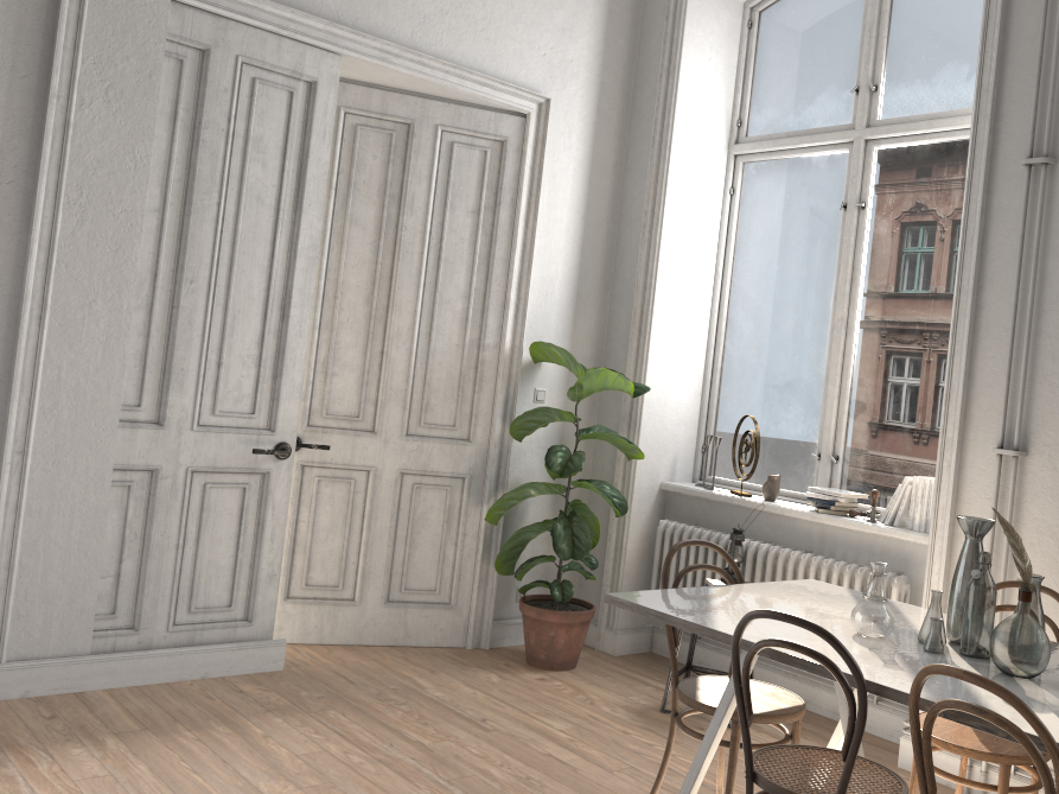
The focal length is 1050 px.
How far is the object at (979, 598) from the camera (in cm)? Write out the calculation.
Endpoints: (983, 551), (975, 657)
Physical size ≈ 31.1 cm
Size in the image = √((983 − 975)² + (657 − 551)²) = 106 px
Depth = focal length × physical size ÷ size in the image = 1050 × 31.1 ÷ 106 = 308.1 cm
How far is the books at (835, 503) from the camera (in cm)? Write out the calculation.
Endpoints: (808, 501), (857, 504)
Physical size ≈ 24.0 cm
Size in the image = √((857 − 808)² + (504 − 501)²) = 49 px
Depth = focal length × physical size ÷ size in the image = 1050 × 24.0 ÷ 49 = 514.3 cm
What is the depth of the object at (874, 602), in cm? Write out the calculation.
Endpoints: (871, 562), (882, 638)
Physical size ≈ 23.2 cm
Size in the image = √((882 − 871)² + (638 − 562)²) = 77 px
Depth = focal length × physical size ÷ size in the image = 1050 × 23.2 ÷ 77 = 316.4 cm
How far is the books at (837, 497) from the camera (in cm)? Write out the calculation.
Endpoints: (806, 495), (861, 495)
Physical size ≈ 27.0 cm
Size in the image = 861 − 806 = 55 px
Depth = focal length × physical size ÷ size in the image = 1050 × 27.0 ÷ 55 = 515.5 cm
